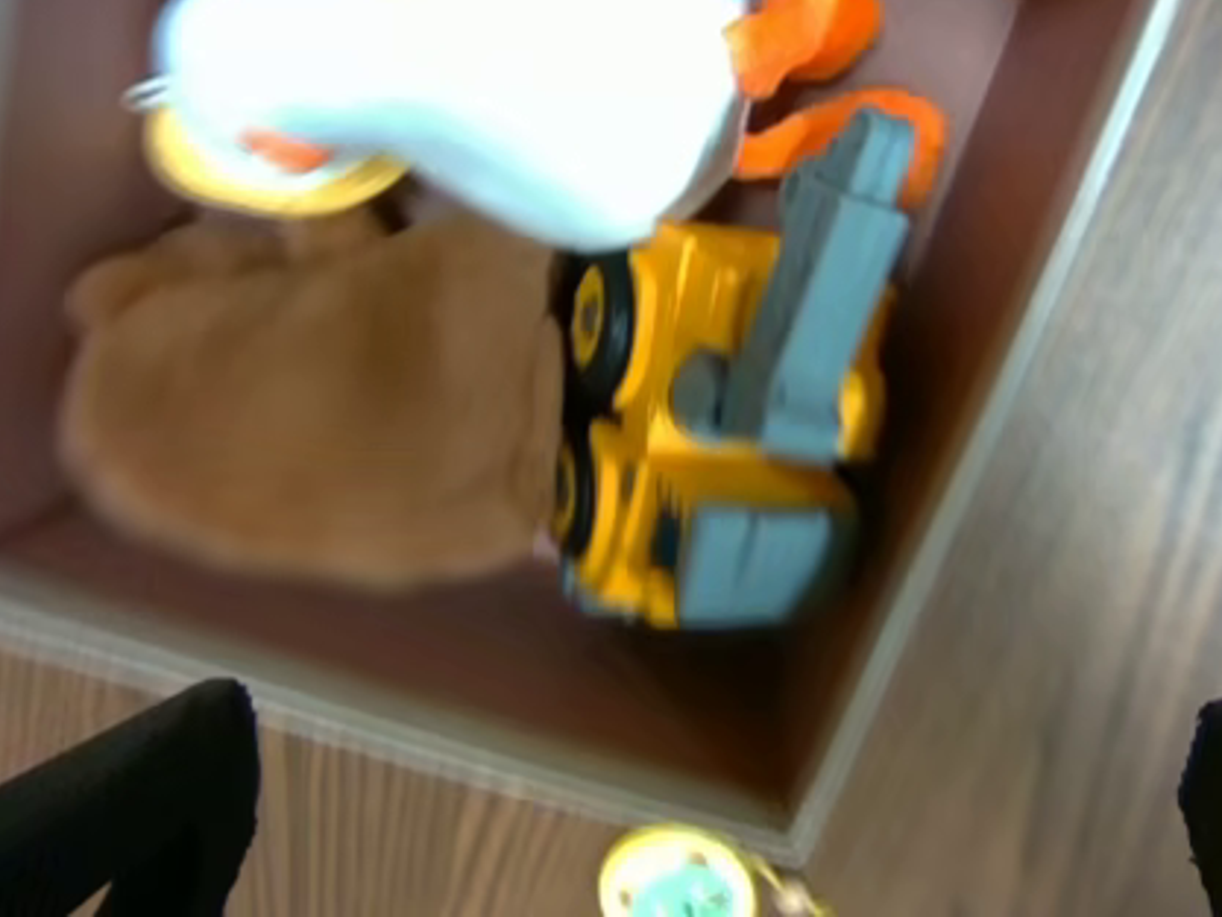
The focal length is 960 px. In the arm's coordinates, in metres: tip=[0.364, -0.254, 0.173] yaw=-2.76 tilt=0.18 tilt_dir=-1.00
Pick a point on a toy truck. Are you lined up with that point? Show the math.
Toy truck: at (725, 320)
Spot straight below the gripper: (738, 435)
Offset right in the image ≈ -0.003 m
Offset up in the image ≈ 0.019 m
Image right, in the arm's axes = (cos(yaw), sin(yaw)) = (cos(-2.76), sin(-2.76)) = (-0.928, -0.372)
Image up, in the arm's axes = (-sin(yaw), cos(yaw)) = (0.372, -0.928)
Move = offset right × image right + offset up × image up = -0.003 × (-0.928, -0.372) + 0.019 × (0.372, -0.928) = (0.010, -0.017) m
Target = tip + move = (0.364, -0.254) + (0.010, -0.017) = (0.374, -0.271) m
Distance to move = √(0.010² + (-0.017)²) = 0.01972 m
Lined up (within 0.02 m)? 0.01972 < 0.02, so yes
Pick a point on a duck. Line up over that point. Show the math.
Duck: at (508, 42)
Spot straight below the gripper: (738, 435)
Offset right in the image ≈ -0.043 m
Offset up in the image ≈ 0.072 m
Image right, in the arm's axes = (cos(yaw), sin(yaw)) = (cos(-2.76), sin(-2.76)) = (-0.928, -0.372)
Image up, in the arm's axes = (-sin(yaw), cos(yaw)) = (0.372, -0.928)
Move = offset right × image right + offset up × image up = -0.043 × (-0.928, -0.372) + 0.072 × (0.372, -0.928) = (0.067, -0.051) m
Target = tip + move = (0.364, -0.254) + (0.067, -0.051) = (0.431, -0.305) m
Distance to move = √(0.067² + (-0.051)²) = 0.084 m
Lined up before the move (within 0.02 m)? 0.084 ≥ 0.02, so no
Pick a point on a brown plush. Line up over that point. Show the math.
Brown plush: at (315, 394)
Spot straight below the gripper: (738, 435)
Offset right in the image ≈ -0.083 m
Offset up in the image ≈ 0.006 m
Image right, in the arm's axes = (cos(yaw), sin(yaw)) = (cos(-2.76), sin(-2.76)) = (-0.928, -0.372)
Image up, in the arm's axes = (-sin(yaw), cos(yaw)) = (0.372, -0.928)
Move = offset right × image right + offset up × image up = -0.083 × (-0.928, -0.372) + 0.006 × (0.372, -0.928) = (0.079, 0.025) m
Target = tip + move = (0.364, -0.254) + (0.079, 0.025) = (0.443, -0.229) m
Distance to move = √(0.079² + 0.025²) = 0.083 m
Lined up before the move (within 0.02 m)? 0.083 ≥ 0.02, so no
